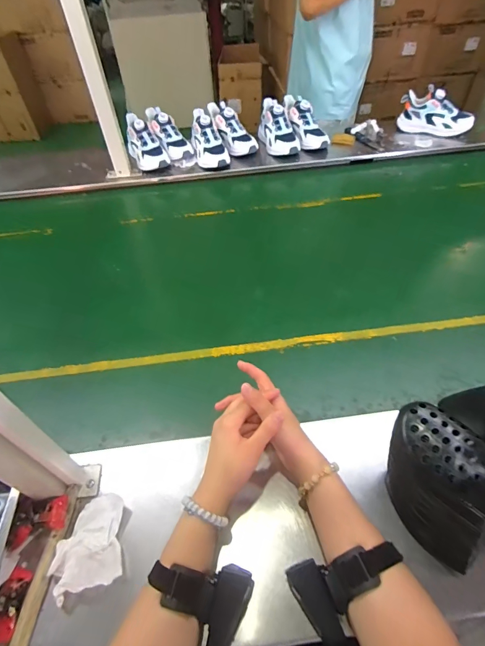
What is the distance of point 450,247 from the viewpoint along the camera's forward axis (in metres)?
0.90

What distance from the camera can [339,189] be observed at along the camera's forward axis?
43.35 inches

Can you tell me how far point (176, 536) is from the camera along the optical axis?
379 mm

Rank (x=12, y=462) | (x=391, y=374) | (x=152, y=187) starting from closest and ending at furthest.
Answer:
(x=12, y=462) < (x=391, y=374) < (x=152, y=187)

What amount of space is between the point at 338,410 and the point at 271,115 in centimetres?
92.1

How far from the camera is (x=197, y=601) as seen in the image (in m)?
0.35

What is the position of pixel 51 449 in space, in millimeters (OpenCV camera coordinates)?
(-228, 151, 426)

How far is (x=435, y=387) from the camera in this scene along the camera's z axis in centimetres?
58.7

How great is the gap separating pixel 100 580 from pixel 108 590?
35 millimetres

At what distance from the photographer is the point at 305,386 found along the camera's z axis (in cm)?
59.7

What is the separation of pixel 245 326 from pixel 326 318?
166 millimetres

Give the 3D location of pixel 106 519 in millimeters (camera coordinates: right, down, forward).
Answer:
(-166, 241, 437)

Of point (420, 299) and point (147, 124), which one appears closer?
point (420, 299)

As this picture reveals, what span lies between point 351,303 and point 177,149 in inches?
28.10

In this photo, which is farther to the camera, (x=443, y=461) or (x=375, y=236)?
(x=375, y=236)

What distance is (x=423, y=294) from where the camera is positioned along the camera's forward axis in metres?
0.77

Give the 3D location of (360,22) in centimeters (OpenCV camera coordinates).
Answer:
(36.4, -92.4, 109.8)

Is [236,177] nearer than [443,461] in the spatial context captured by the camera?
No

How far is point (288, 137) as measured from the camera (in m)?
1.06

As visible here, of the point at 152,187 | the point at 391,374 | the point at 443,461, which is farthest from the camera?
the point at 152,187

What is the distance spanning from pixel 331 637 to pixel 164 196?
1096 mm

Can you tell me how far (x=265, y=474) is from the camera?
18.79 inches

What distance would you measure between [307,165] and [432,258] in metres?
0.47
